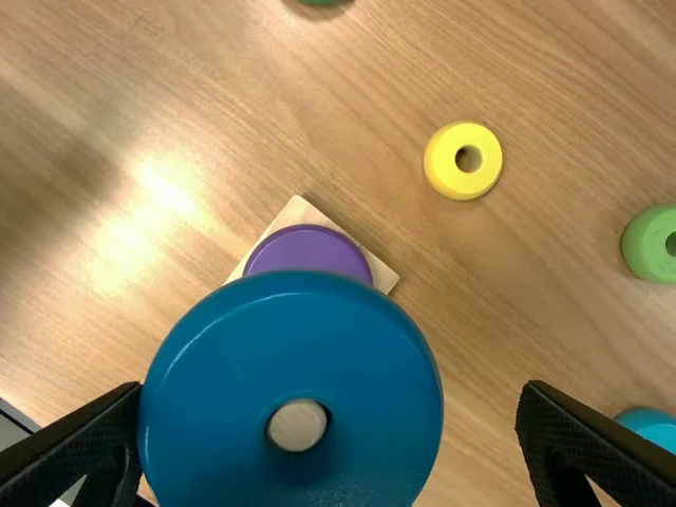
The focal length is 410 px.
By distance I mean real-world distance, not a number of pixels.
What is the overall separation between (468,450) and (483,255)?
0.461ft

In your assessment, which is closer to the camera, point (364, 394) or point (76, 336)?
point (364, 394)

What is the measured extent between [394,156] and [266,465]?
22.1 centimetres

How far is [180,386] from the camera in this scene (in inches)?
3.13

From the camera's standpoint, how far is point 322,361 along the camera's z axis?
0.082m

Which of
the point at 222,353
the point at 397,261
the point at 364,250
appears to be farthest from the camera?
the point at 397,261

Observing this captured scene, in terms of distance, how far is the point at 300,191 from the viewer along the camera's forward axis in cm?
26.9

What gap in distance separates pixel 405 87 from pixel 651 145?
0.566 feet

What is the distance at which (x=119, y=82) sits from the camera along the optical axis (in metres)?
0.258

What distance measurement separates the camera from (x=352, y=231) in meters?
0.272

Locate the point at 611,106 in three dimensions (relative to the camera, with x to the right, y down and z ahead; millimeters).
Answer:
(187, -100, 271)

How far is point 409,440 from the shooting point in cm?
8.8

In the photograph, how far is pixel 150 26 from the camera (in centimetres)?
25.5

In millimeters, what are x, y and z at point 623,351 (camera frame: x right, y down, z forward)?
(208, 68, 288)

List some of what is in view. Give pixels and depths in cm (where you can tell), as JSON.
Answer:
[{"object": "yellow ring", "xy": [454, 183]}, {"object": "peg", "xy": [298, 426], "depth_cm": 8.3}, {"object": "dark blue ring", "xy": [359, 465]}, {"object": "purple ring", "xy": [308, 252]}]

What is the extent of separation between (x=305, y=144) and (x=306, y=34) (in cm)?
6.9

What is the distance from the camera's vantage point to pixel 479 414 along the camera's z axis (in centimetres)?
28.8
